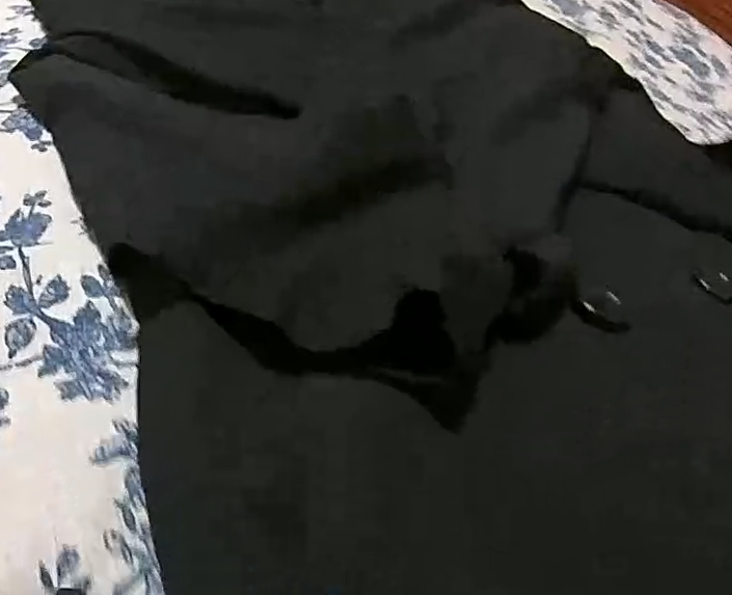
**camera to the surface at (578, 314) distance pls
Options: 38cm | 12cm | 7cm | 22cm**
22cm

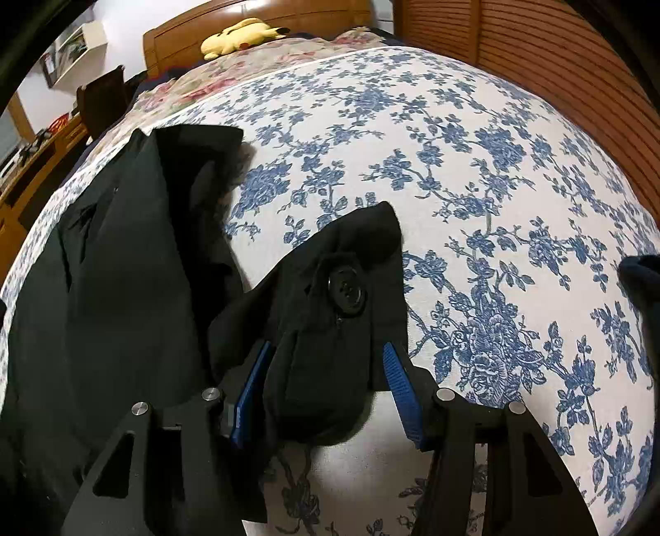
**camera to the surface at (456, 358) distance pls
Options: 84cm | 22cm | 43cm | 11cm**
11cm

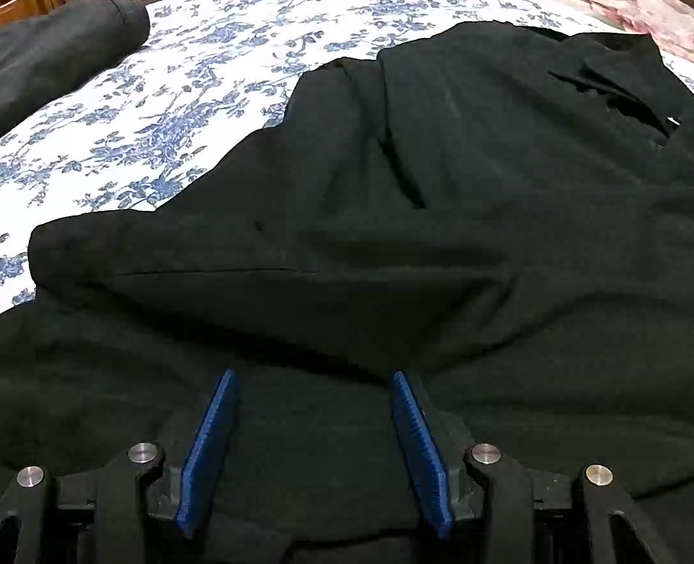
**camera to the surface at (518, 496) distance pls
Options: 4cm | 15cm | 10cm | 7cm**
7cm

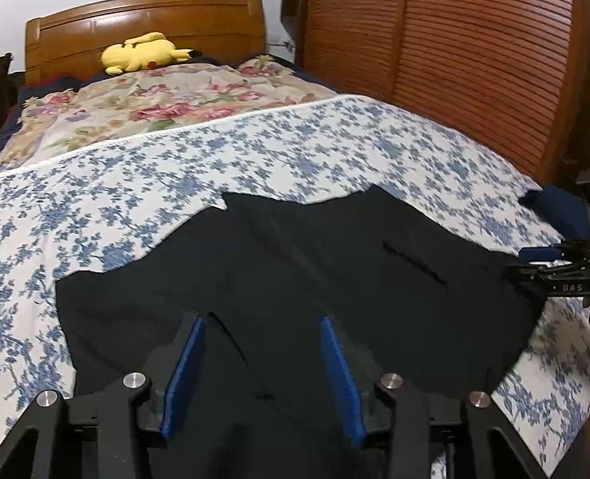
**camera to the surface at (236, 89) distance pls
Options: 231cm | 50cm | 23cm | 107cm**
107cm

